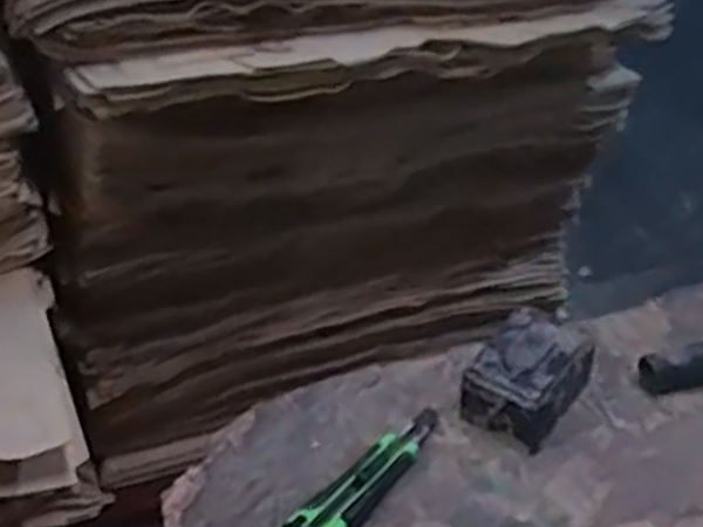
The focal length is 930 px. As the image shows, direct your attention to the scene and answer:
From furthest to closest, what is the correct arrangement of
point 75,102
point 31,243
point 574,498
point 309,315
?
point 309,315, point 31,243, point 75,102, point 574,498

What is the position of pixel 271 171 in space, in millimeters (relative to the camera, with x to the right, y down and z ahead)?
(-105, -120, 1208)

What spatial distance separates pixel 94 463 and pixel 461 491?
855mm

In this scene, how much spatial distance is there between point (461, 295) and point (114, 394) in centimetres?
58.4

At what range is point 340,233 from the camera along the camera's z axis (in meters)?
1.365

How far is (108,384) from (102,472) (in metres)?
0.181

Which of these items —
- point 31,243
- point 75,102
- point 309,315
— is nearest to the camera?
point 75,102

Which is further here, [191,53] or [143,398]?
[143,398]

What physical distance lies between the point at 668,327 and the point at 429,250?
593mm

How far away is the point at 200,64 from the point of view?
1.106 metres

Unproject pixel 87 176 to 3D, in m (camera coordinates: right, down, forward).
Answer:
(-0.322, -0.106, 1.125)

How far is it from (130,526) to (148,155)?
688mm

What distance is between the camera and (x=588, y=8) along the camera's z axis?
127.8 centimetres

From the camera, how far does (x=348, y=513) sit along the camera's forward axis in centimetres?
73.2

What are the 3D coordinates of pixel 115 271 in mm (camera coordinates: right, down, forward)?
(-315, 9, 1243)

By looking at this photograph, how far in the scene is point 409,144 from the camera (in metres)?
1.301

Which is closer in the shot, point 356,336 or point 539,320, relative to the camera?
point 539,320

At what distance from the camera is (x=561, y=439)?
80.2 centimetres

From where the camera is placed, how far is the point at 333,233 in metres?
1.360

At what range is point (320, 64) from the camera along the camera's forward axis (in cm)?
108.7

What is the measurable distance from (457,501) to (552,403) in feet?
0.361

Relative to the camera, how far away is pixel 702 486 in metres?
0.768

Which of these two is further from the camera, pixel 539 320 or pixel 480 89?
pixel 480 89
